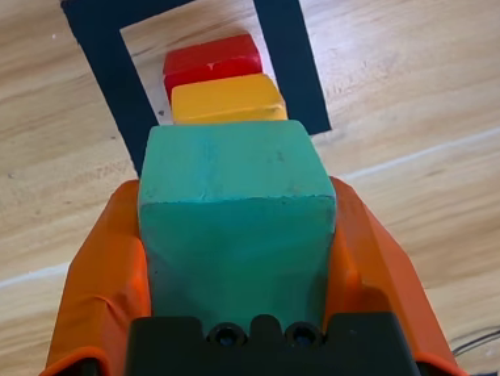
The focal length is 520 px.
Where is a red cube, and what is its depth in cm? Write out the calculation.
Position in the image: (232, 57)
Edge pixels: (164, 76), (256, 50)
Size in the image = sqrt((256 - 164)^2 + (76 - 50)^2) = 96 px
Actual size ≈ 3.9 cm
Distance = focal length * actual size / size in the image = 520 * 3.9 / 96 = 21.1 cm
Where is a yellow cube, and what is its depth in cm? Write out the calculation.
Position in the image: (244, 97)
Edge pixels: (172, 101), (280, 96)
Size in the image = sqrt((280 - 172)^2 + (101 - 96)^2) = 108 px
Actual size ≈ 3.8 cm
Distance = focal length * actual size / size in the image = 520 * 3.8 / 108 = 18.3 cm
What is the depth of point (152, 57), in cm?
24.5
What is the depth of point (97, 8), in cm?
23.5
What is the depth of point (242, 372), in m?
0.071
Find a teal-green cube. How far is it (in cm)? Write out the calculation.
Position in the image: (235, 196)
Edge pixels: (141, 226), (333, 226)
Size in the image = 333 - 141 = 192 px
Actual size ≈ 4.2 cm
Distance = focal length * actual size / size in the image = 520 * 4.2 / 192 = 11.4 cm
